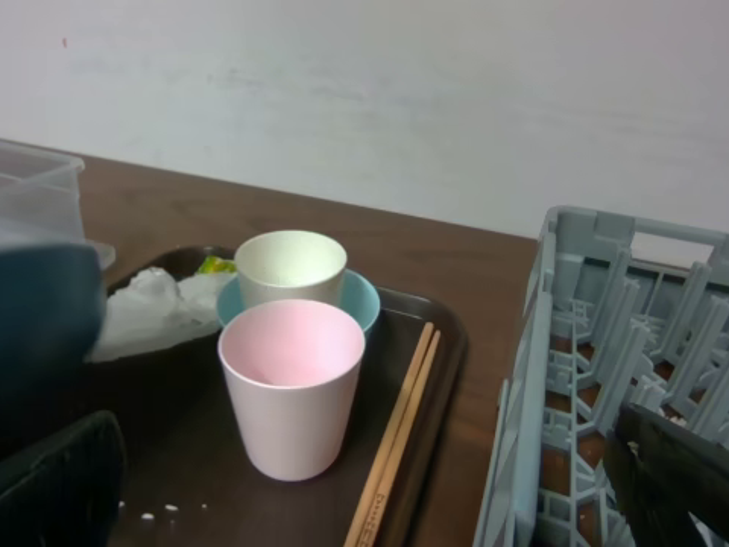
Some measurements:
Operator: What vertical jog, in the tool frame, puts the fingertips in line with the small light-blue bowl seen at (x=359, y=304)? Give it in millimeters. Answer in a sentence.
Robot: The up/down offset of the small light-blue bowl seen at (x=359, y=304) from the tool axis, in the gripper's frame, is 107 millimetres down.
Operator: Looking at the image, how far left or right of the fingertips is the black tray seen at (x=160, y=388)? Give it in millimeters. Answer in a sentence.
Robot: With respect to the gripper tips, the lateral displacement of the black tray is 138 millimetres left.
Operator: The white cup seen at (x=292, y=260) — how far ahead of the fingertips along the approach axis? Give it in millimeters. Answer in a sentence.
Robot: Depth-wise, along the approach, the white cup seen at (x=292, y=260) lies in front of the fingers by 256 millimetres.
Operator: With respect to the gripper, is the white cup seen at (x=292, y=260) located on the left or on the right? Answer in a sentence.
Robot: Compared with the jaws, the white cup seen at (x=292, y=260) is off to the left.
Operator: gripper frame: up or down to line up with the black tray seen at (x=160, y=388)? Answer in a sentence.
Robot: For pointing at the black tray seen at (x=160, y=388), the required vertical shift in gripper coordinates is down.
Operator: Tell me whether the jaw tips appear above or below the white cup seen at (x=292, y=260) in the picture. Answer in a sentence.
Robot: The jaw tips appear below the white cup seen at (x=292, y=260) in the picture.
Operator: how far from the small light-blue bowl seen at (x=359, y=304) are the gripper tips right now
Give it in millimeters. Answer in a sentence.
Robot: The straight-line distance between the gripper tips and the small light-blue bowl is 279 millimetres.
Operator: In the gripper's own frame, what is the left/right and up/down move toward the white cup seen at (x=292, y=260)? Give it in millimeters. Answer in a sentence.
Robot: In gripper coordinates, pointing the fingers straight at the white cup seen at (x=292, y=260) calls for a shift of 48 millimetres left and 70 millimetres down.
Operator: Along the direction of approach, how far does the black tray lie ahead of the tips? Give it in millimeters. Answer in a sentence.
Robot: Only counting the approach direction, the black tray is forward of the fingertip plane by 204 millimetres.
